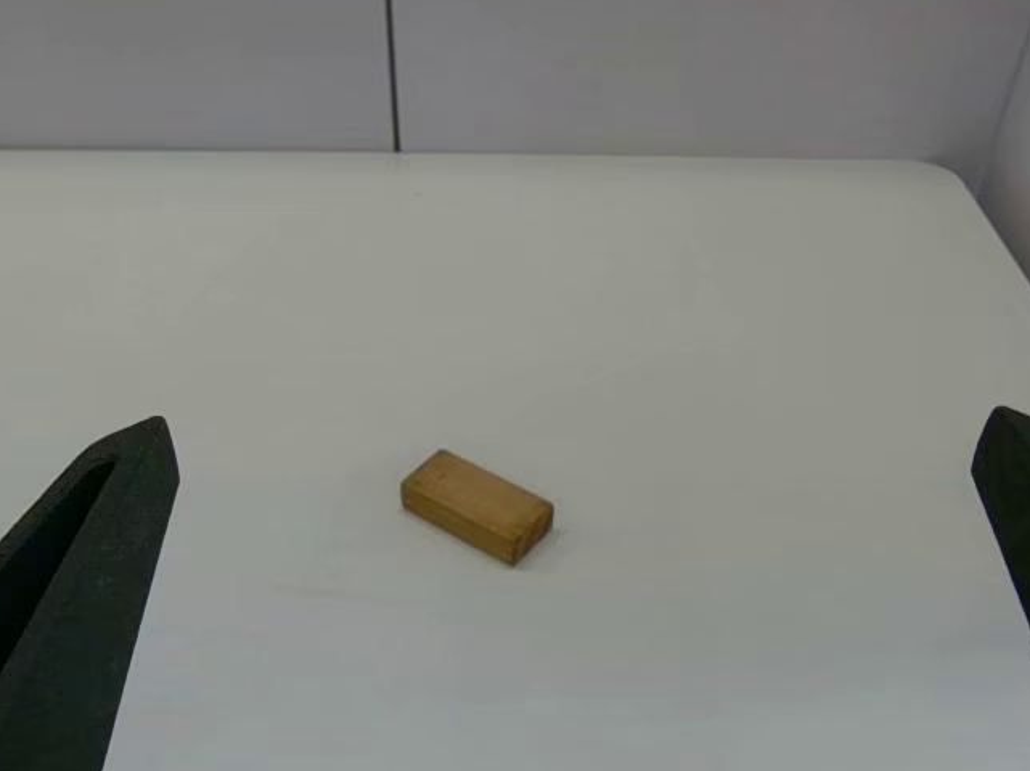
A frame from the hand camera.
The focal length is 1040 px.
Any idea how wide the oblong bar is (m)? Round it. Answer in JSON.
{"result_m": 0.03}
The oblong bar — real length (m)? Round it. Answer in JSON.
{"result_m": 0.06}
